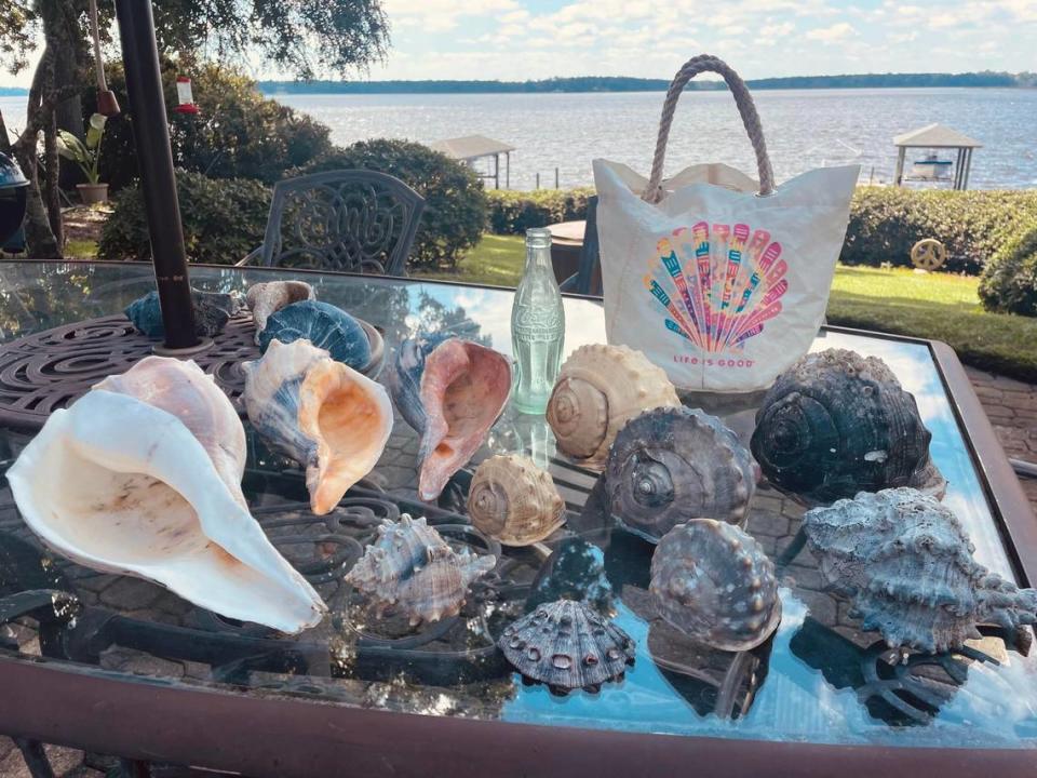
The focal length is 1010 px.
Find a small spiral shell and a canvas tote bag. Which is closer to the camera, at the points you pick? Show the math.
Small spiral shell: pixel (603, 398), depth ≈ 97.7 cm
Canvas tote bag: pixel (717, 256), depth ≈ 114.7 cm
Depths: 97.7 < 114.7
Answer: small spiral shell
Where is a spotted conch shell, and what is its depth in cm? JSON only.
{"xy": [159, 495], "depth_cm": 81.2}
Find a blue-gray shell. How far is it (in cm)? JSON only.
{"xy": [320, 331], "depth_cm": 107.2}
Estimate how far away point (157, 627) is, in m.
0.82
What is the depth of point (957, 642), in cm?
75.6
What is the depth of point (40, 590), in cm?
86.5
